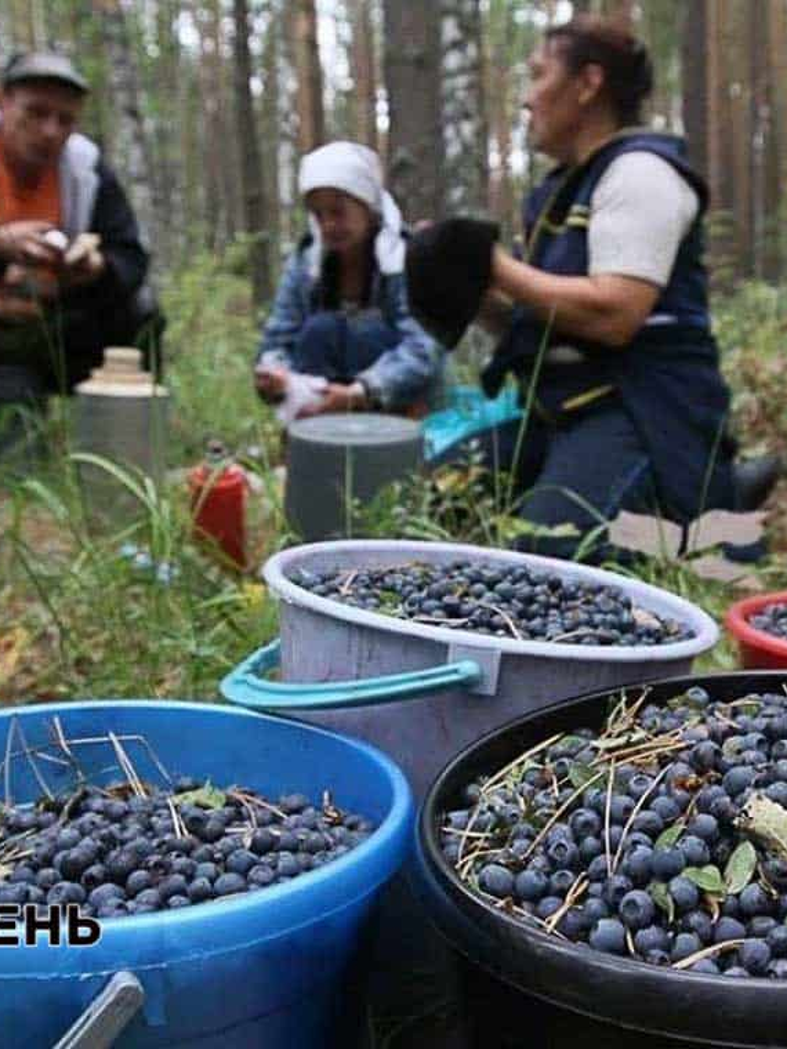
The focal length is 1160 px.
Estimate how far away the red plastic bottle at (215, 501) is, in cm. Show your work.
Edges: (224, 448), (222, 556)
Physical size ≈ 23.5 cm
Apparent size = sqrt((224 - 222)^2 + (556 - 448)^2) = 108 px
Depth = focal length * physical size / apparent size = 1160 * 23.5 / 108 = 252.4 cm
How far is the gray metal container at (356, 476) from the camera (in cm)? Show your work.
Edges: (284, 459), (423, 459)
Physical size ≈ 31.3 cm
Apparent size = 423 - 284 = 139 px
Depth = focal length * physical size / apparent size = 1160 * 31.3 / 139 = 261.2 cm
